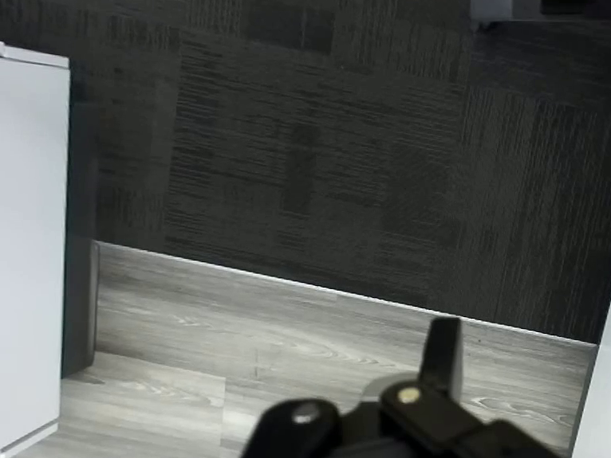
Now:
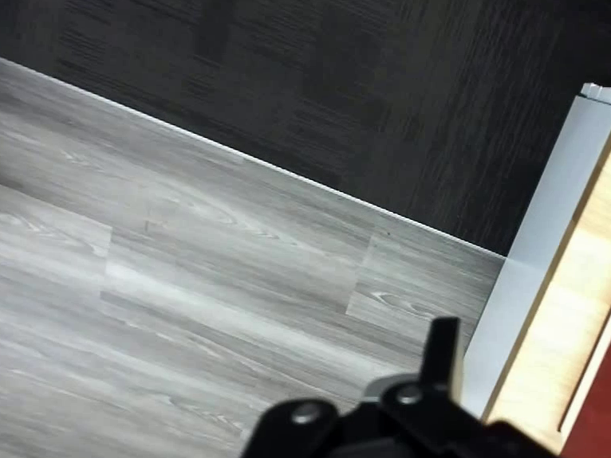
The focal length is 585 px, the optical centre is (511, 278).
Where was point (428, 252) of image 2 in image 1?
[519, 351]
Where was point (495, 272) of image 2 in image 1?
[589, 360]
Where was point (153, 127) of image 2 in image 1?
[254, 281]
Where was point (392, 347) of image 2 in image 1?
hidden
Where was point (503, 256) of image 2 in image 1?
[594, 344]
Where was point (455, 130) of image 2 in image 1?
[527, 234]
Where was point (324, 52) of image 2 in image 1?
[398, 188]
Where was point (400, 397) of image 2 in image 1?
on the gripper
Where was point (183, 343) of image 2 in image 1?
out of view
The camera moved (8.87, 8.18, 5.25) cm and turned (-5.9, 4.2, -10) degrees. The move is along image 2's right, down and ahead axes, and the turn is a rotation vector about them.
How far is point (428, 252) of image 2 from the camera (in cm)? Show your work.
Same point in image 1: (519, 351)
Lens distortion: small
Without the rotation = (519, 351) rotated by (5.9, -4.2, 10) degrees = (469, 287)
Shift in x = 469 - 428 = 41 px
Pixels from centre = 469 - 511 = -42 px
Depth = (focal length × move right - pixels from centre × move ahead) / shift = (585 × 8.87 - (-42) × 5.25) / 41 = (5188.95 - (-220.5)) / 41 = 5409.45 / 41 = 131.9 cm
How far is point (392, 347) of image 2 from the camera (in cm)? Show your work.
Same point in image 1: hidden, so can't triangulate
Depth ≈ 140.9 cm
